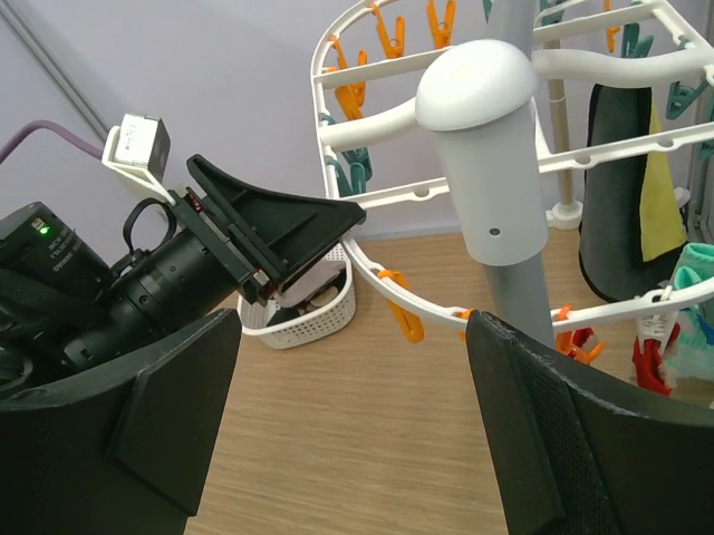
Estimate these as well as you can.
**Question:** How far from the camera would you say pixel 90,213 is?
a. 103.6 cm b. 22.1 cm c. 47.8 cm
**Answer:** a.

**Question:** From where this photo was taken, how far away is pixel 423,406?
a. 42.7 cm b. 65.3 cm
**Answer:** b.

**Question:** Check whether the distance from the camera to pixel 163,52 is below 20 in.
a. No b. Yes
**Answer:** a.

